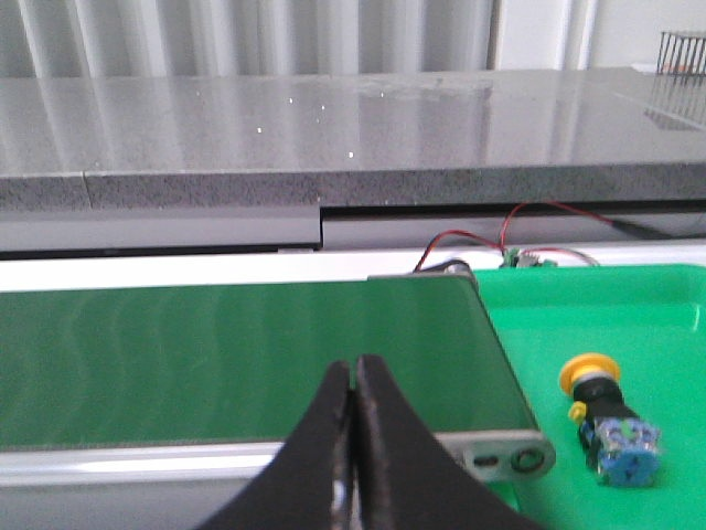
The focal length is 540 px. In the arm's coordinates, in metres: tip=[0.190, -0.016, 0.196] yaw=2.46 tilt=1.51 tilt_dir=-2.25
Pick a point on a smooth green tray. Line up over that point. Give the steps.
Smooth green tray: pixel (662, 310)
Going straight down, the gripper lands: below the image
Error right in the image ≈ 0.256 m
Error up in the image ≈ 0.313 m
Image right, in the arm's axes = (cos(yaw), sin(yaw)) = (cos(2.46), sin(2.46)) = (-0.777, 0.630)
Image up, in the arm's axes = (-sin(yaw), cos(yaw)) = (-0.630, -0.777)
Move = error right · image right + error up · image up = 0.256 · (-0.777, 0.630) + 0.313 · (-0.630, -0.777) = (-0.396, -0.082) m
Target = tip + move = (0.190, -0.016) + (-0.396, -0.082) = (-0.206, -0.098) m
Length of the move = √((-0.396)² + (-0.082)²) = 0.404 m
Lined up to begin with (within 0.02 m)? 0.404 ≥ 0.02, so no
